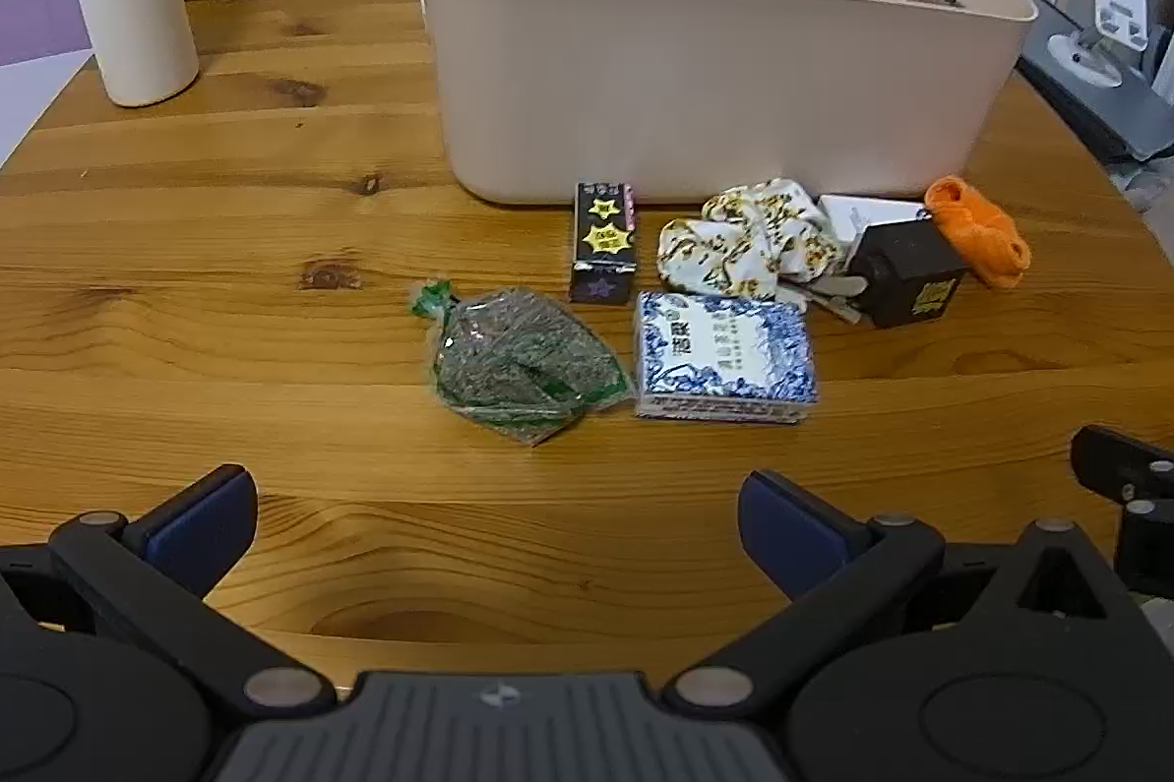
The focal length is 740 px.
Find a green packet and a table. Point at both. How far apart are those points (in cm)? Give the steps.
Green packet: pixel (519, 369), depth: about 23.9 cm
Table: pixel (154, 266), depth: about 31.5 cm
Gap in the image plane: about 17.0 cm
Depth gap = 31.5 - 23.9 = 7.6 cm
Distance = sqrt(gap in the image plane^2 + depth gap^2) = sqrt(17.0^2 + 7.6^2) = 18.6 cm
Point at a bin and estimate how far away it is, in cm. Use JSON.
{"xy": [696, 49], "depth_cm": 26.0}
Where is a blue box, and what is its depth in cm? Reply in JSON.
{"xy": [725, 356], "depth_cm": 24.7}
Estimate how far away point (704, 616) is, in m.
0.205
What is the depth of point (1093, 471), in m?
0.159
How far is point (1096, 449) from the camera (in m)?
0.159
